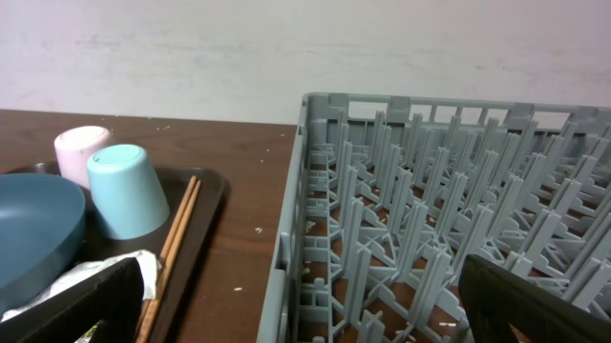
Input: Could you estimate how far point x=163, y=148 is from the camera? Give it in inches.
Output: 20.3 in
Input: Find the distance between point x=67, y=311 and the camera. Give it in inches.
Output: 2.7 in
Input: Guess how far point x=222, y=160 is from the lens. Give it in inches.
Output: 19.1 in
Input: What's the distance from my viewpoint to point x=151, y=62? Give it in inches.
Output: 22.3 in
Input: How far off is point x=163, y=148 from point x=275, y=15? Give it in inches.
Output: 11.4 in
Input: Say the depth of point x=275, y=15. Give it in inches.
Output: 20.2 in
